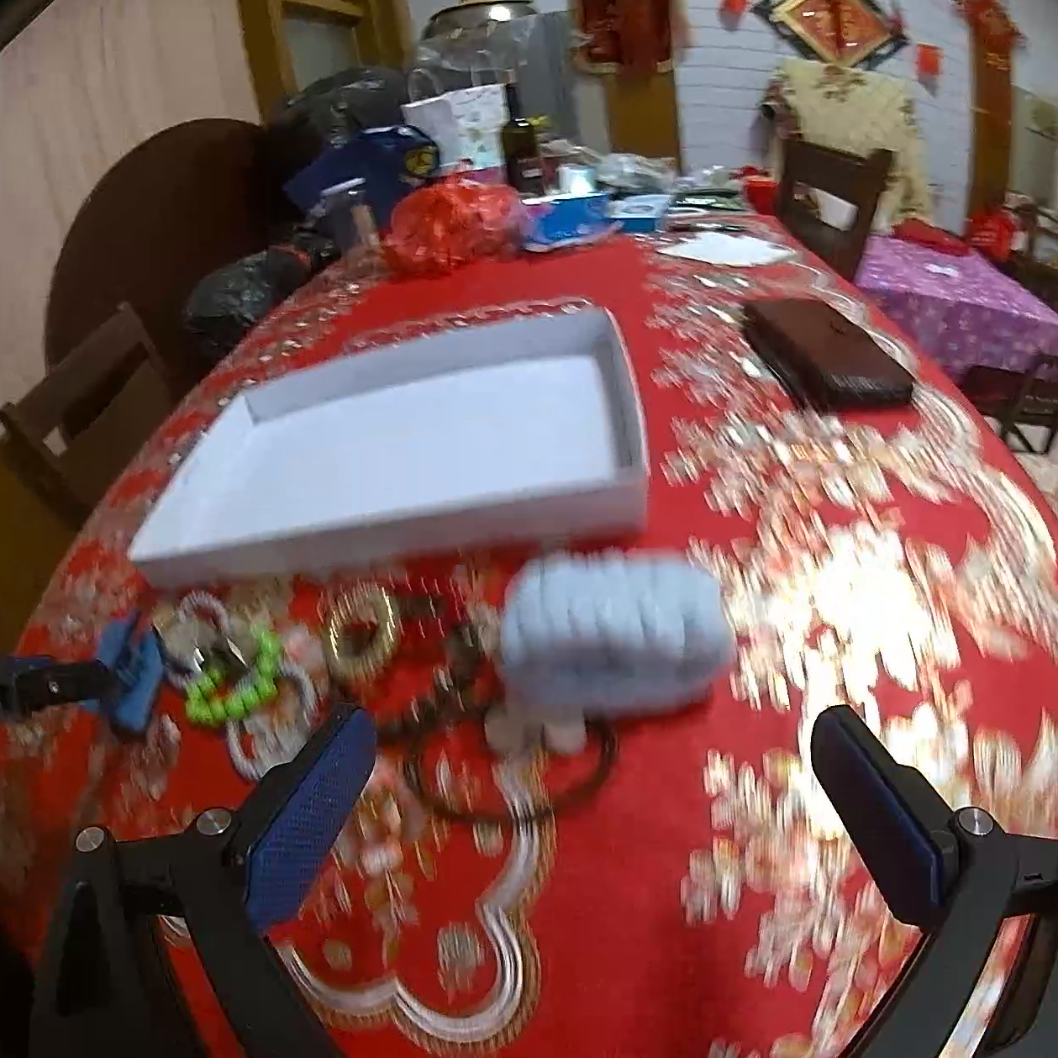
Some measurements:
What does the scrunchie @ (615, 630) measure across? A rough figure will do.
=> Something like 8 cm.
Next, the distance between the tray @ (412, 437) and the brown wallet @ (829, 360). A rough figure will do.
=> I get 29 cm.
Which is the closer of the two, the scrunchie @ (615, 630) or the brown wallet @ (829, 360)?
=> The scrunchie.
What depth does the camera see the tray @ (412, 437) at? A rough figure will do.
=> 33 cm from the camera.
